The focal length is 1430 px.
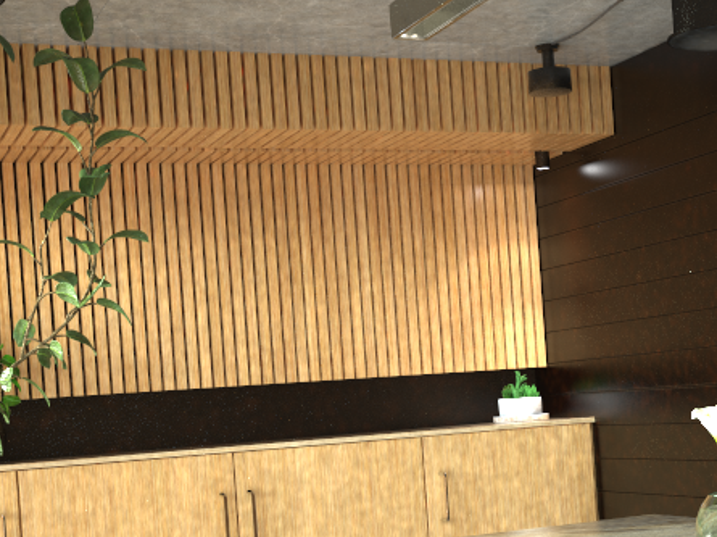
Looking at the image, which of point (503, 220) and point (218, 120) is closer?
point (218, 120)

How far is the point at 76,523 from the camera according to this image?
817 centimetres

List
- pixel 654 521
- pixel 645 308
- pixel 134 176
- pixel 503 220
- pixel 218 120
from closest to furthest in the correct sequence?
pixel 654 521 < pixel 218 120 < pixel 645 308 < pixel 134 176 < pixel 503 220

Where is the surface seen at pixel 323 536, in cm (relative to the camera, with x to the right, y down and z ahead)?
(-22, 163, 867)

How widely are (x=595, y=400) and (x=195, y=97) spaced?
3.30m

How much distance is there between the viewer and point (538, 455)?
9228 mm

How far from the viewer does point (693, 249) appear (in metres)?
8.26

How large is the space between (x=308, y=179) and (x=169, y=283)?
3.81 ft

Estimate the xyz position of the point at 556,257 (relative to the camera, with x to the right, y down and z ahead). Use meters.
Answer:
(1.37, -0.08, 9.84)

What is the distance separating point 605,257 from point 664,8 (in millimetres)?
1947

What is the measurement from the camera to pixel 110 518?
8.24m

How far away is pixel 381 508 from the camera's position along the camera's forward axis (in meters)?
8.81

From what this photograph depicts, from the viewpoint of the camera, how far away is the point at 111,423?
29.9ft

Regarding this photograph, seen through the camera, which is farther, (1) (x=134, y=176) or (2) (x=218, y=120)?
(1) (x=134, y=176)

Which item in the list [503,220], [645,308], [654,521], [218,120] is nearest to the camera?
[654,521]

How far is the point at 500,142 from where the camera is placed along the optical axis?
30.0ft

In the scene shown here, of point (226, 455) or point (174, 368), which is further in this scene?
point (174, 368)

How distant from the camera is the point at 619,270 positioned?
9051 mm

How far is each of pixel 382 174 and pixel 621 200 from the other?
166cm

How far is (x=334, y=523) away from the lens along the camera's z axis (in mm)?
8696

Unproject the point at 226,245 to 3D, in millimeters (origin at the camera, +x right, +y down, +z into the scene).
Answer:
(-838, -137, 9297)

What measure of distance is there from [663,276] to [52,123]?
11.9 feet

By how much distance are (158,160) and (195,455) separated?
1.89 metres
